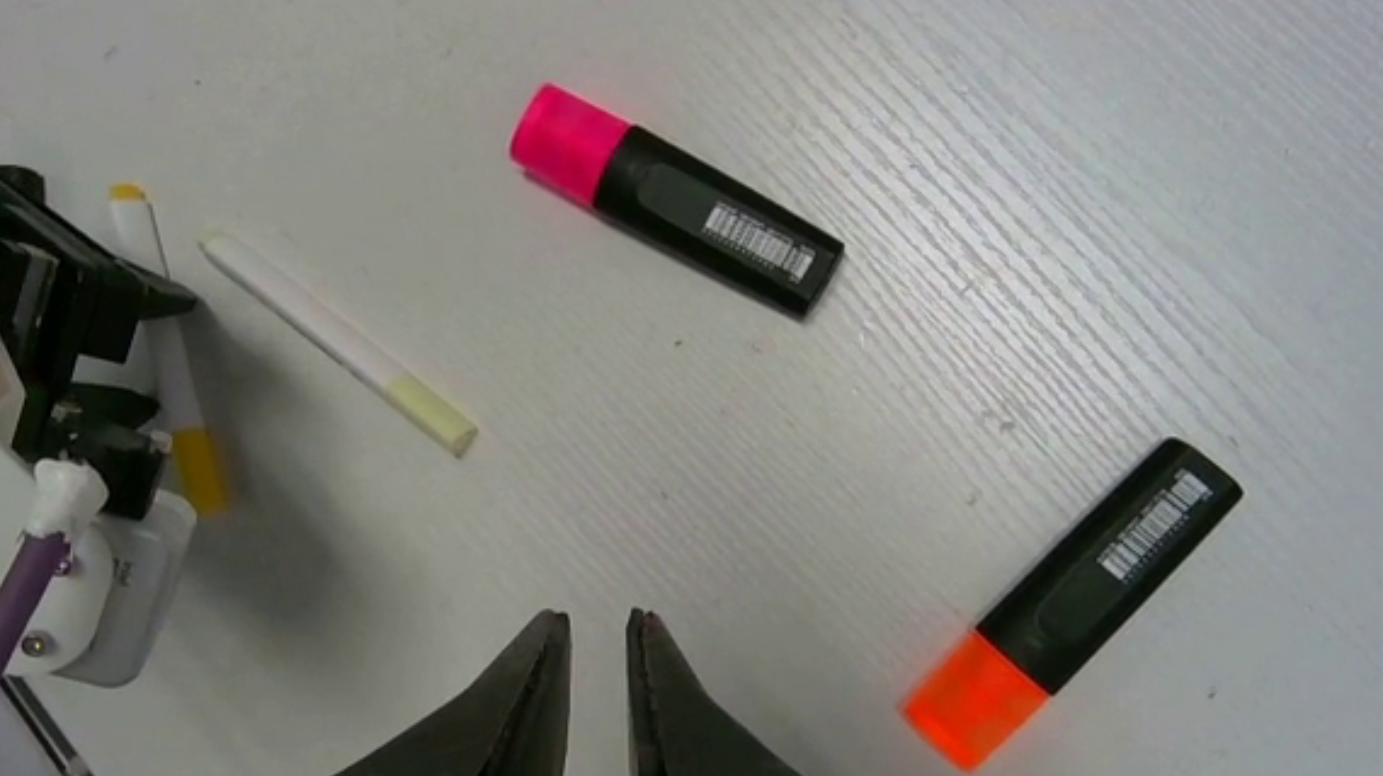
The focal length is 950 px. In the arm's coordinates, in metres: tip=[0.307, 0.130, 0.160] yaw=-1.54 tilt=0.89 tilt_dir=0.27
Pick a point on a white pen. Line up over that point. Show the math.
White pen: at (336, 345)
Going straight down, the gripper lands at: (753, 568)
Error right in the image ≈ -0.143 m
Error up in the image ≈ 0.071 m
Image right, in the arm's axes = (cos(yaw), sin(yaw)) = (cos(-1.54), sin(-1.54)) = (0.031, -1.000)
Image up, in the arm's axes = (-sin(yaw), cos(yaw)) = (1.000, 0.031)
Move = error right * image right + error up * image up = -0.143 * (0.031, -1.000) + 0.071 * (1.000, 0.031) = (0.067, 0.145) m
New position = tip + move = (0.307, 0.130) + (0.067, 0.145) = (0.374, 0.275) m
Distance to move = sqrt(0.067^2 + 0.145^2) = 0.160 m
Lined up to begin with (within 0.02 m)? 0.160 >= 0.02, so no
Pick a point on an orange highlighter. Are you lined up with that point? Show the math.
Orange highlighter: at (1071, 600)
Going straight down, the gripper lands at: (753, 568)
Error right in the image ≈ 0.089 m
Error up in the image ≈ -0.005 m
Image right, in the arm's axes = (cos(yaw), sin(yaw)) = (cos(-1.54), sin(-1.54)) = (0.031, -1.000)
Image up, in the arm's axes = (-sin(yaw), cos(yaw)) = (1.000, 0.031)
Move = error right * image right + error up * image up = 0.089 * (0.031, -1.000) + (-0.005) * (1.000, 0.031) = (-0.002, -0.089) m
New position = tip + move = (0.307, 0.130) + (-0.002, -0.089) = (0.305, 0.041) m
Distance to move = sqrt((-0.002)^2 + (-0.089)^2) = 0.089 m
Lined up (within 0.02 m)? 0.089 >= 0.02, so no
